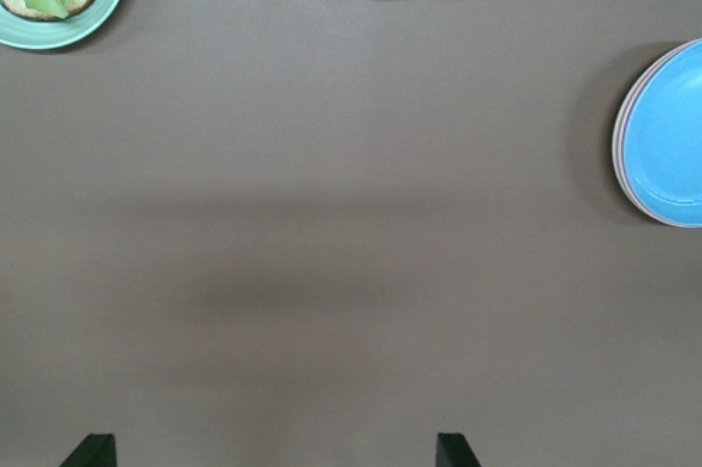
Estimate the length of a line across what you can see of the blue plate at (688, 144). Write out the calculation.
Actual size: about 18.9 cm
Edges: (687, 46), (687, 225)
Size in pixels = 225 - 46 = 179 px
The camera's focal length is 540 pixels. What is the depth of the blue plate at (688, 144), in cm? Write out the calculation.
Depth = focal length * actual size / size in pixels = 540 * 18.9 / 179 = 57.0 cm
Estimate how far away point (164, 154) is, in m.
0.574
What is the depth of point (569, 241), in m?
0.616
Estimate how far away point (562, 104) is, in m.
0.573
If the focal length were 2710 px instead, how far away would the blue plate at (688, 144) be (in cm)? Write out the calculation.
Depth = focal length * actual size / size in pixels = 2710 * 18.9 / 179 = 286.1 cm
